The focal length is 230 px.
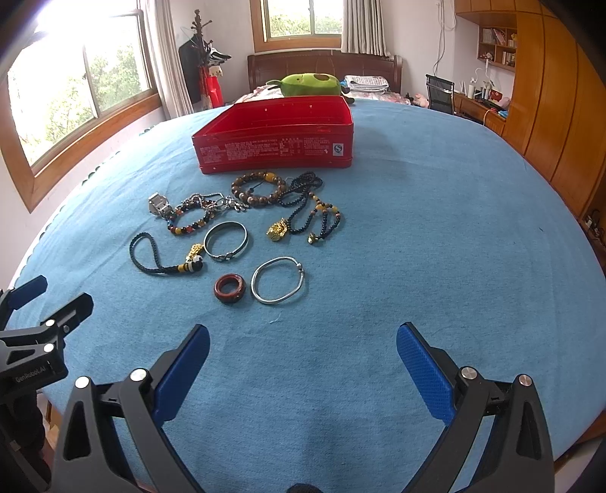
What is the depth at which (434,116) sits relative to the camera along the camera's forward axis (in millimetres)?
557

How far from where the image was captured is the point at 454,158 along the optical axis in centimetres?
35.4

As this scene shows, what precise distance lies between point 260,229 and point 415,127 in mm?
478

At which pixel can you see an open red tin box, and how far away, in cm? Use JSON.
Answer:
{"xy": [276, 152], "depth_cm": 30.8}

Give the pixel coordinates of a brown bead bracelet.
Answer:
(258,188)

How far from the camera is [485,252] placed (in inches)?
8.20

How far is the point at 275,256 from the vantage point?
22.2cm

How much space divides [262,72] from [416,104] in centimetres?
183.2

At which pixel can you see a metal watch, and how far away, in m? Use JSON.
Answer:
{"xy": [156, 205], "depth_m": 0.275}

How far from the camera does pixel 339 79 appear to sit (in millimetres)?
2066

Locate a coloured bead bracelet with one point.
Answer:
[189, 224]

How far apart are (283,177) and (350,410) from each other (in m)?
0.287

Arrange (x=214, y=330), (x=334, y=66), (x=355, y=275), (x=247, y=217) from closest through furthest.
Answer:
(x=214, y=330) → (x=355, y=275) → (x=247, y=217) → (x=334, y=66)

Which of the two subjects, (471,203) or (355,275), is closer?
(355,275)

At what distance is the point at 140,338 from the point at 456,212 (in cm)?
38.4

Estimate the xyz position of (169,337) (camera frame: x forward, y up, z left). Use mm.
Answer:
(170, -68, 115)

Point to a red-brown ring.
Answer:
(228, 289)

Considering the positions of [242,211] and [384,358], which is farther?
[242,211]

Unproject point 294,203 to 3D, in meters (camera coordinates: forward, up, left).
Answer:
(0.266, 0.064, 0.010)

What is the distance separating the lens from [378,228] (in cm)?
23.8

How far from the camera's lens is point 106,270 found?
22.2 centimetres

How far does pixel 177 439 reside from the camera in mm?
115

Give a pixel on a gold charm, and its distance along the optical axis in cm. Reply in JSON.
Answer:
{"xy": [152, 257], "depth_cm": 23.1}
